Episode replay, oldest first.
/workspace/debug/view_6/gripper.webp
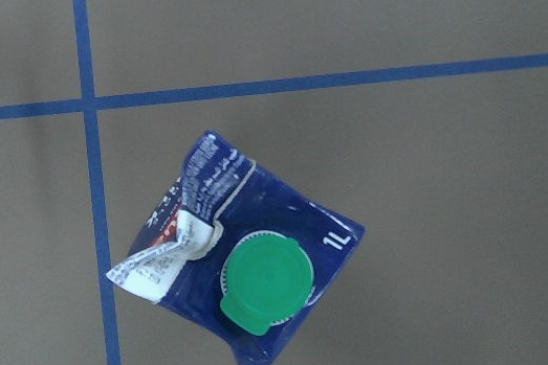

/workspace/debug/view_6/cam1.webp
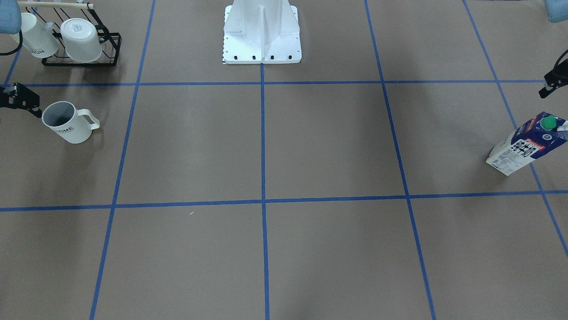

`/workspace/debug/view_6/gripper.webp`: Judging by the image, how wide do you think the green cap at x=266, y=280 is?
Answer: About 3.6cm.
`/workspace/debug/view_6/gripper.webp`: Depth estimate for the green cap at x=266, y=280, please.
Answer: About 17.1cm.
